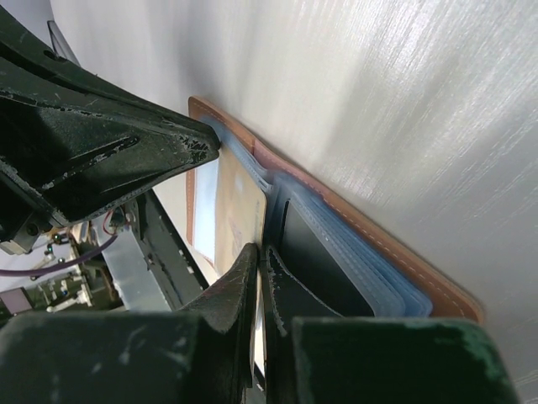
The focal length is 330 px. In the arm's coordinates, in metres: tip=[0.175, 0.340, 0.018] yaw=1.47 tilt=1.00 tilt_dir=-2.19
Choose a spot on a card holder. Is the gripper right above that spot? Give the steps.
Card holder: pixel (452, 302)
Where the gripper would land: (277, 242)
Gap right in the picture ≈ 0.078 m
Gap up in the picture ≈ 0.022 m, ignoring height (the point only appears below the landing spot because of the viewpoint)
Picture right, in the arm's axes = (cos(yaw), sin(yaw)) = (cos(1.47), sin(1.47)) = (0.101, 0.995)
Picture up, in the arm's axes = (-sin(yaw), cos(yaw)) = (-0.995, 0.101)
Move = gap right × picture right + gap up × picture up = 0.078 × (0.101, 0.995) + 0.022 × (-0.995, 0.101) = (-0.014, 0.080) m
Goal = tip + move = (0.175, 0.340) + (-0.014, 0.080) = (0.161, 0.420) m
Length of the move = √((-0.014)² + 0.080²) = 0.081 m
Lined up (within 0.02 m)? 0.081 ≥ 0.02, so no
